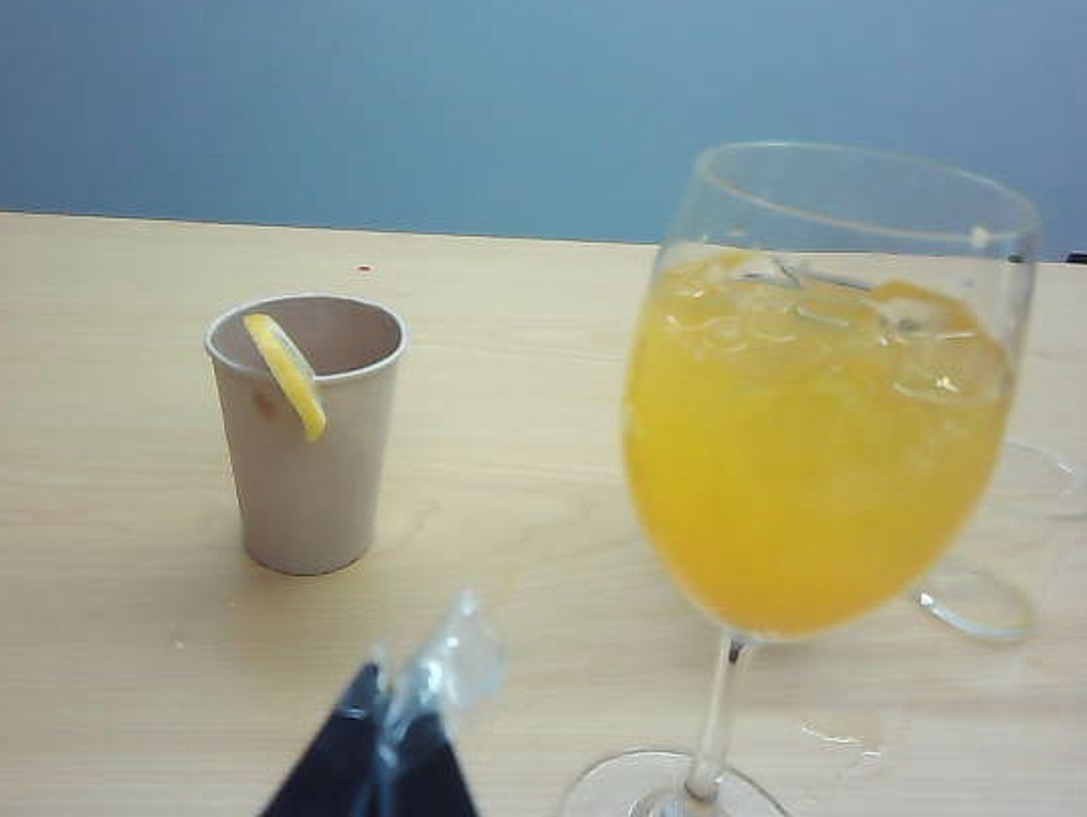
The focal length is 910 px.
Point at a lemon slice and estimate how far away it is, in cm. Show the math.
Location: (287, 362)
Endpoints: (260, 314), (323, 429)
Span in the image = √((323 − 260)² + (429 − 314)²) = 131 px
Physical span ≈ 4.3 cm
Distance = focal length × physical span / span in the image = 910 × 4.3 / 131 = 29.9 cm
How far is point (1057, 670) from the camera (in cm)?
34.5
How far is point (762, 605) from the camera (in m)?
0.188
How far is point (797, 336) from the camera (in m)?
0.166
